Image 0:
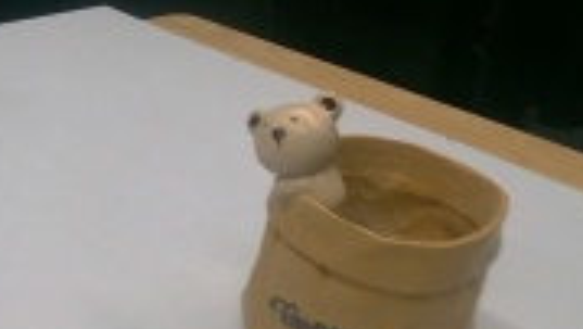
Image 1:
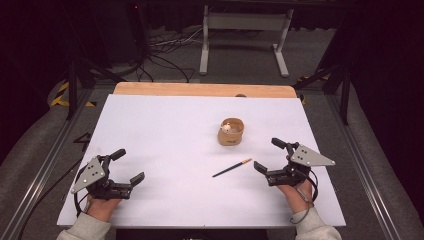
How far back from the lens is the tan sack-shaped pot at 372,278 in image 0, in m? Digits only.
0.223
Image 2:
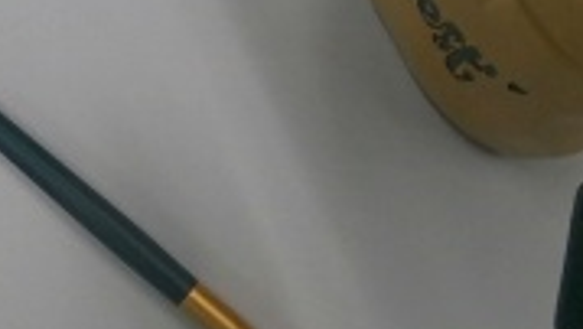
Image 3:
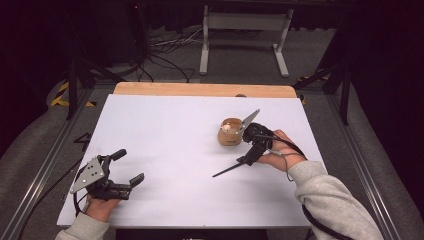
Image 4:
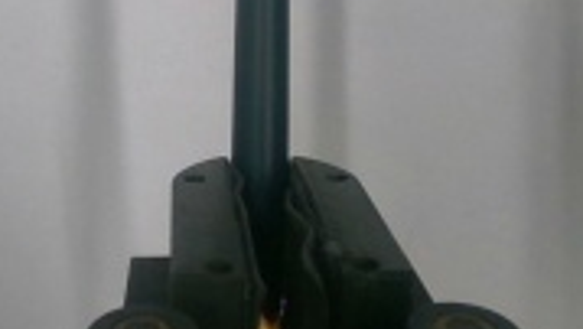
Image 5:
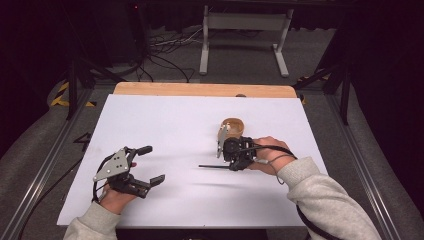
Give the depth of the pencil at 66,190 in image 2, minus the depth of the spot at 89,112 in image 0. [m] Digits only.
-0.315
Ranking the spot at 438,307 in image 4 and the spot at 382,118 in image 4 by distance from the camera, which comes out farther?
spot at 382,118 in image 4
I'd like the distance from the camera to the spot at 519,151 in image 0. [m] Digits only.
0.521
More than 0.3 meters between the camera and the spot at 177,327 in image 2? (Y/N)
N
